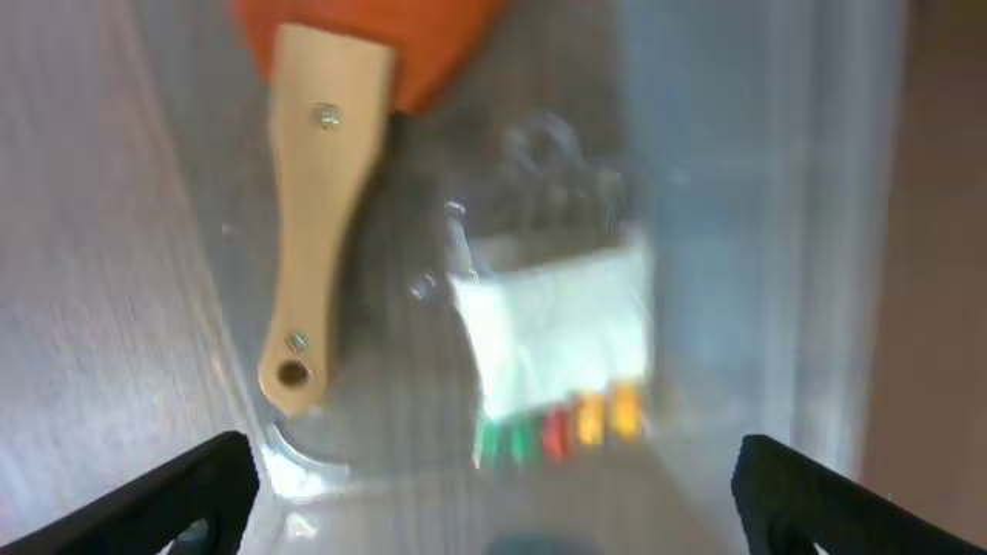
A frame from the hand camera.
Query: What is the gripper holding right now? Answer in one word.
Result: Nothing
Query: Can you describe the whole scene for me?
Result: A clear plastic container sits on a brown wood-grain surface, seen from above with two dark gripper fingers at the bottom corners. Inside it are a tool with a light wooden handle and an orange-red head, and a small clear packet with a white panel and a row of green, red and yellow-orange pieces. The picture is rather blurry, especially toward the right.
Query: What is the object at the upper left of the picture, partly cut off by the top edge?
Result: A wooden-handled tool with an orange-red head
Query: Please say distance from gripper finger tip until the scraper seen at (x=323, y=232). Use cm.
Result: 10
